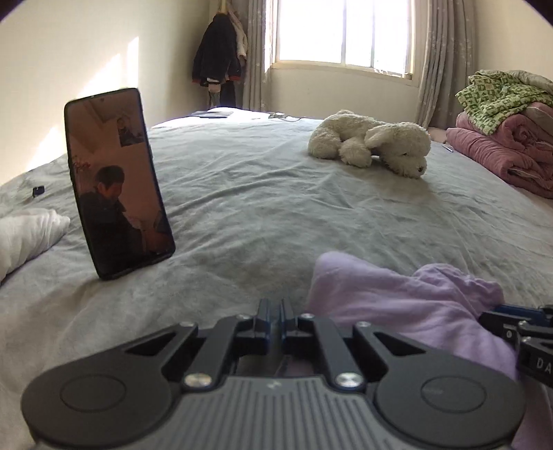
**Estimate how far from the lens the point at (405, 381) is. Answer in m. Round it. Number only.**
0.06

**Note to self: check how much farther the point at (291, 342) is from the camera than the point at (233, 392). Answer in m. Round it. Number only.**
0.04

**How much distance separates the camera from the point at (160, 276), in m? Round it. Number only.**
0.19

**From the camera's viewpoint, is the point at (359, 35) closer in than the point at (219, 243)? True or false?**
False

